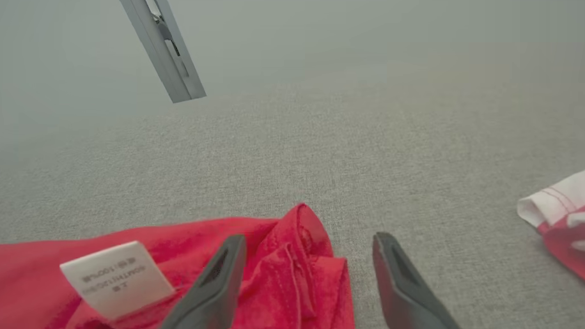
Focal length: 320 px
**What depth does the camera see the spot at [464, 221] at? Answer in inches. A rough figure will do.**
6 in

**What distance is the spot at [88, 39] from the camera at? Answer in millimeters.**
642 mm

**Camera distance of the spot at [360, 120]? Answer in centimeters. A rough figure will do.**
26 cm

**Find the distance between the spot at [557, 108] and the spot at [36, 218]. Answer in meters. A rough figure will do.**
0.40 m

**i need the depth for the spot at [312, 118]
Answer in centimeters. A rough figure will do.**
28 cm

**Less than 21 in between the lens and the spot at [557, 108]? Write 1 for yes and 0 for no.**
1

